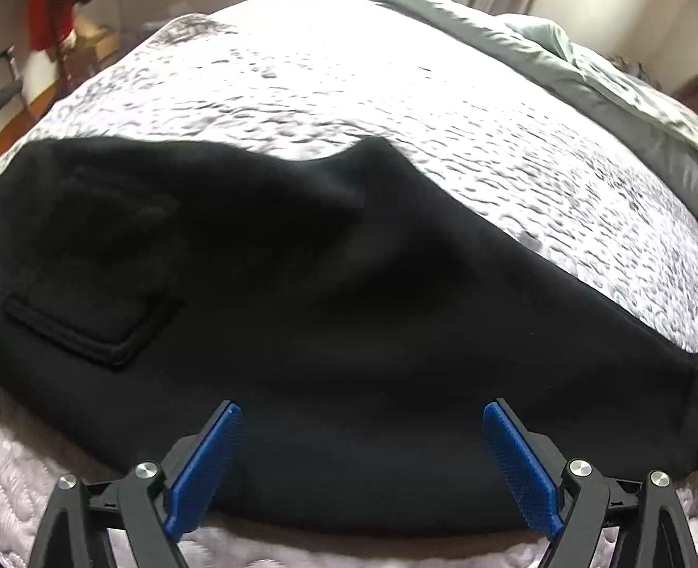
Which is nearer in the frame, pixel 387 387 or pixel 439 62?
pixel 387 387

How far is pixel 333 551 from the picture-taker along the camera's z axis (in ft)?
0.334

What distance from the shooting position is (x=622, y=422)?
157mm

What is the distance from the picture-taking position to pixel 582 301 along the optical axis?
0.190 m

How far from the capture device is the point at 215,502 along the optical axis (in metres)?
0.102

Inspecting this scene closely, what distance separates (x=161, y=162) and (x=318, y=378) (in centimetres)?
14.1

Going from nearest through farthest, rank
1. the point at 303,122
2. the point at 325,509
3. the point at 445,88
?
the point at 325,509, the point at 303,122, the point at 445,88

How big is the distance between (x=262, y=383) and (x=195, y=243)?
0.078 meters

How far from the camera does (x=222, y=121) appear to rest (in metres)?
0.246

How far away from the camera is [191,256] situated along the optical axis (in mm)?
150

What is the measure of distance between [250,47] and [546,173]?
46.5cm

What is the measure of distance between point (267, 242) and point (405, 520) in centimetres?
14.9

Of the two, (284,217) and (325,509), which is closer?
(325,509)

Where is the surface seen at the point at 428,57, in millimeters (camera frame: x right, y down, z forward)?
(163, -490, 551)

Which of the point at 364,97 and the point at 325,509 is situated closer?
the point at 325,509

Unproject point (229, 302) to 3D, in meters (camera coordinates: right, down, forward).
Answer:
(-0.059, 0.008, 0.150)

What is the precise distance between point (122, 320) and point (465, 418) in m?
0.177

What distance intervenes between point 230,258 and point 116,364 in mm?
79

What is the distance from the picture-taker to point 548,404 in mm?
157

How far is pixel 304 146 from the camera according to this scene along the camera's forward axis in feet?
0.785

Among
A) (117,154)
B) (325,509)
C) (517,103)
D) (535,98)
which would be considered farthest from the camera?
(535,98)

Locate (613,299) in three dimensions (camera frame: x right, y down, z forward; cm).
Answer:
(24.6, 0.8, 22.5)

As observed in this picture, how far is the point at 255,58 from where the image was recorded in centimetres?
35.6
